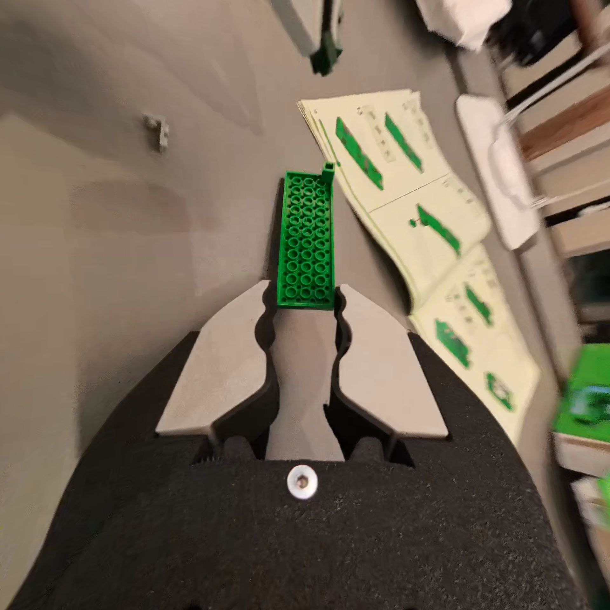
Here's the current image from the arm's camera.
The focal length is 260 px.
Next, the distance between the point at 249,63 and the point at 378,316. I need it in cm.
19.8 cm
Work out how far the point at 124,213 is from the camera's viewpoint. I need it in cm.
12.3 cm
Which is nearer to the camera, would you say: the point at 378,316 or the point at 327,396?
the point at 378,316
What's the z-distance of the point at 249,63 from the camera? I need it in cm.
17.6 cm
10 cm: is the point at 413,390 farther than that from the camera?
no
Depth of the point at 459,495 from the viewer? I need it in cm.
5.1 cm
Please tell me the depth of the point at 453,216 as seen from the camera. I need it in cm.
26.3 cm
